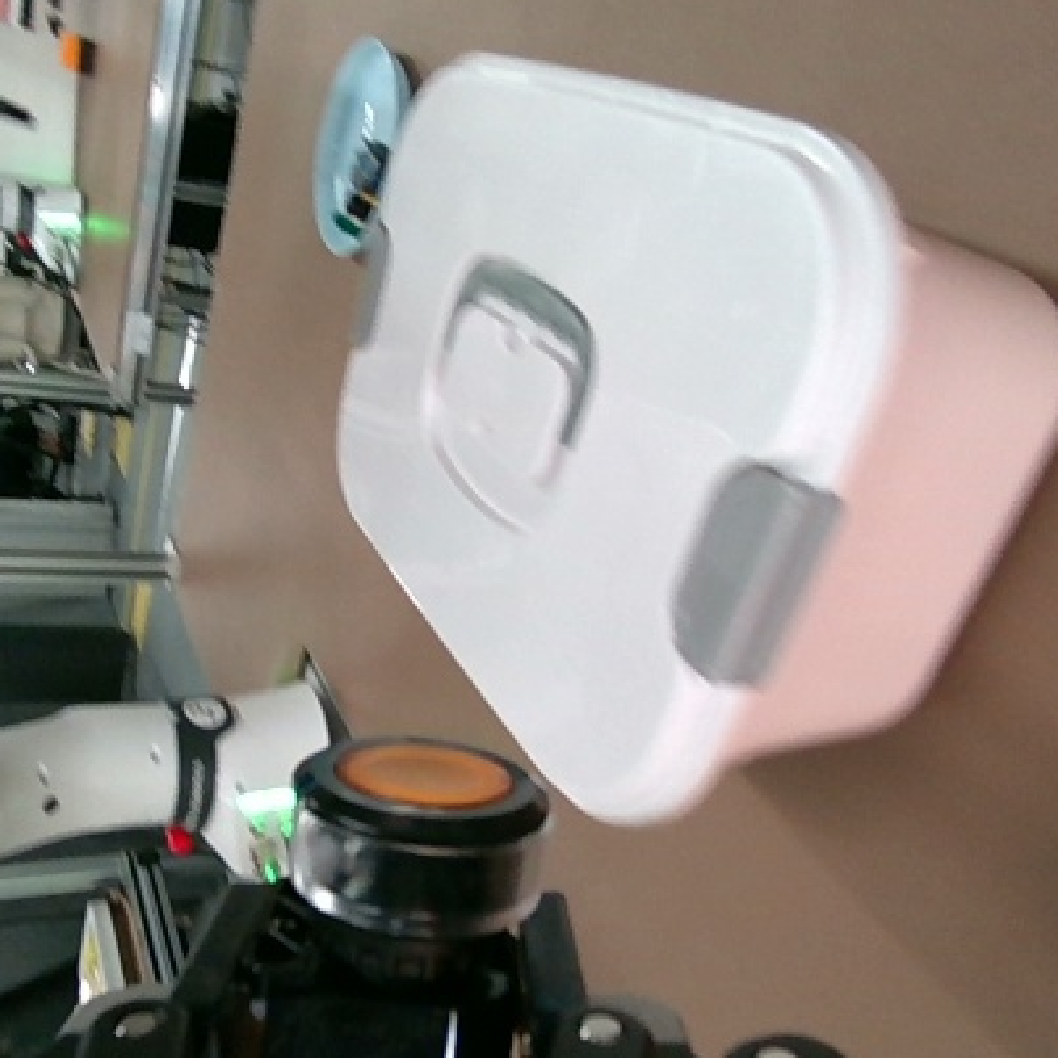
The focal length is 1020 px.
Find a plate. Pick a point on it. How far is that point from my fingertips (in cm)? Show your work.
Where the fingertips would meet: at (401, 949), depth ≈ 16.4 cm
Plate: at (371, 82), depth ≈ 90.7 cm
Forward = object depth - fingertip depth = 90.7 - 16.4 = 74.3 cm
Right of the fingertips ≈ -7.6 cm
Down from the fingertips ≈ -50.5 cm
Total distance = √(forward² + right² + down²) = √(74.3² + (-7.6)² + (-50.5)²) = 90.2 cm
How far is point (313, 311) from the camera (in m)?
1.045
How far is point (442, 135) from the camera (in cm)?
47.3
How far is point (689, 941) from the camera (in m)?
0.531
